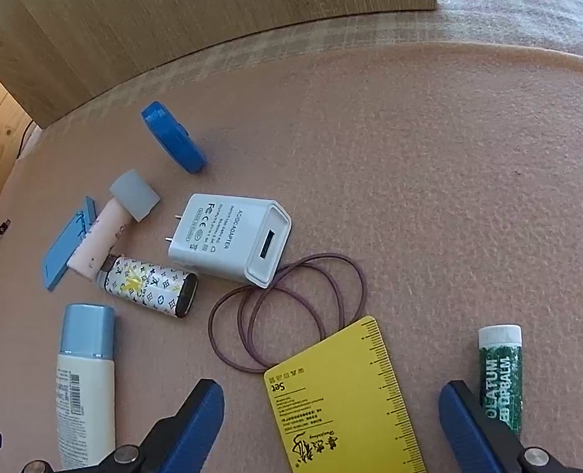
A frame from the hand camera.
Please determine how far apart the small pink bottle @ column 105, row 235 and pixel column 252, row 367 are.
5 in.
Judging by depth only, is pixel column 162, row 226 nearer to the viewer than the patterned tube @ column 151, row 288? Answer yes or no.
No.
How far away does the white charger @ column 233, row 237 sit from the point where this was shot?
6 in.
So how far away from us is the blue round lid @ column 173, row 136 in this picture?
7 in.
